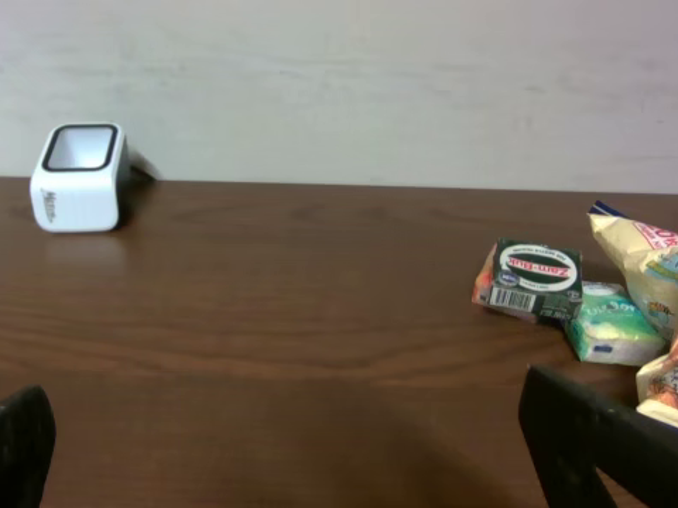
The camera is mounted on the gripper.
On which side, left or right, of the fingers is the green packet?
[A] left
[B] right
B
Left or right of the gripper: the barcode label?
[A] left
[B] right
B
Depth estimate for the green packet, please.
[A] 13.0 in
[B] 26.8 in
A
The barcode label — how far ahead of the fingertips along the approach axis?
[A] 44.6 in
[B] 20.9 in
[C] 9.7 in
[D] 4.6 in
C
